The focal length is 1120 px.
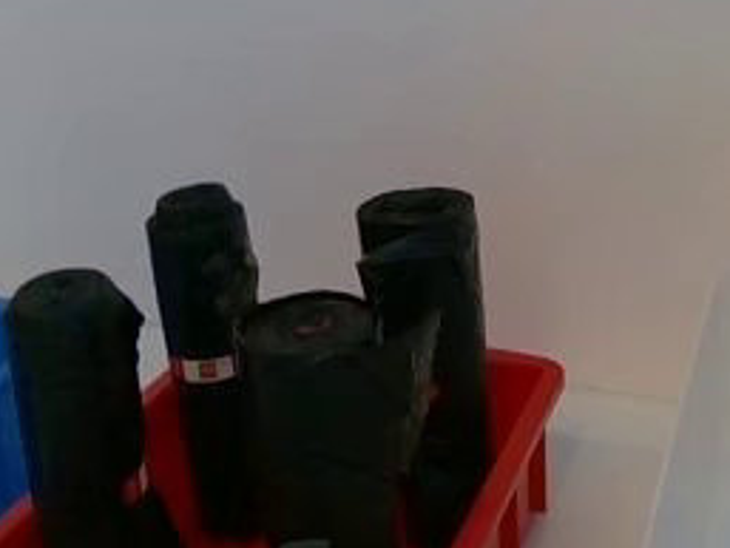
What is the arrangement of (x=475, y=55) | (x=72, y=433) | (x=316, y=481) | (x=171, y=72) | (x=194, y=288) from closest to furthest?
(x=316, y=481)
(x=72, y=433)
(x=194, y=288)
(x=475, y=55)
(x=171, y=72)

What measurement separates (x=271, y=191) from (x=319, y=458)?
31.4 cm

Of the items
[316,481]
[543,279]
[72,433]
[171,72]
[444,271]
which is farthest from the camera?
[171,72]

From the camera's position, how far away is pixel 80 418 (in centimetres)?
39.1

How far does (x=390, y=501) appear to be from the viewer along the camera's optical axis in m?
0.378

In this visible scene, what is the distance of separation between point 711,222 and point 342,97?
207mm

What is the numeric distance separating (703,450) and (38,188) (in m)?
0.452

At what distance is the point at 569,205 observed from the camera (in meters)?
0.580

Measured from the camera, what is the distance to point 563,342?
2.024 ft

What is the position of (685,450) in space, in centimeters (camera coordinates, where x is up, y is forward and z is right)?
(-6.4, 39.3, 11.5)

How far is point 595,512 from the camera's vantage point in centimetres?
52.3

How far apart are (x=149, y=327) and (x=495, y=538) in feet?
1.106

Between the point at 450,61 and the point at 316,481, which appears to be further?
the point at 450,61

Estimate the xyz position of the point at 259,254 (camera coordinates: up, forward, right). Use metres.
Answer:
(0.012, 0.674, -0.060)

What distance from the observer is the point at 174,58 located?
639 mm

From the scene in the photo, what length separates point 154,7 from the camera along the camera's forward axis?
2.068 feet

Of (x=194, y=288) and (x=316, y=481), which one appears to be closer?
(x=316, y=481)

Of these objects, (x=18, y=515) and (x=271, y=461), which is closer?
(x=271, y=461)

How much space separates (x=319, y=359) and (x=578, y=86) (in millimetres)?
267

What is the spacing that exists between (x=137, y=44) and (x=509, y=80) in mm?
217

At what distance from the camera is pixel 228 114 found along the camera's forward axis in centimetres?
64.1

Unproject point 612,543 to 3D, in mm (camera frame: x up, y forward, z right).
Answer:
(-122, 501, 112)

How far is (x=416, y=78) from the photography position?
1.918ft
